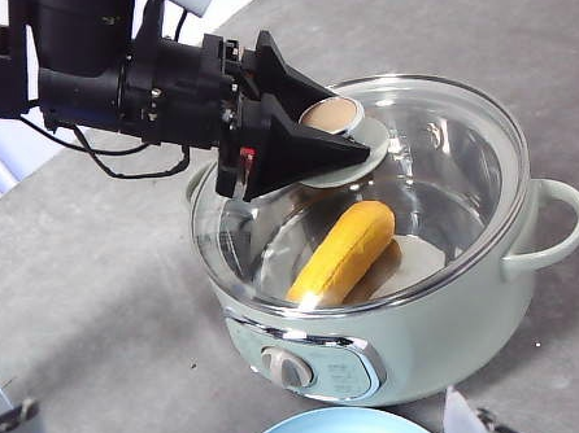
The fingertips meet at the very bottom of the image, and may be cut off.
the bumpy yellow corn at (362, 231) forward distance from tips along the approach axis (millimetres) = 332
the bumpy yellow corn at (362, 231) lateral offset from jaws (millimetres; count left as positive) = -89
